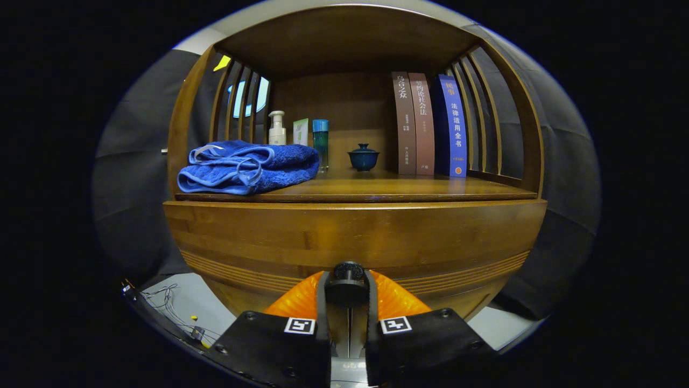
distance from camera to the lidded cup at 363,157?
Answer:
About 14.3in.
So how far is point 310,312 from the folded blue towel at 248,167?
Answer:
Close to 6.5in.
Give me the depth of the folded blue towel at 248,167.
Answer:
6.5in or so.
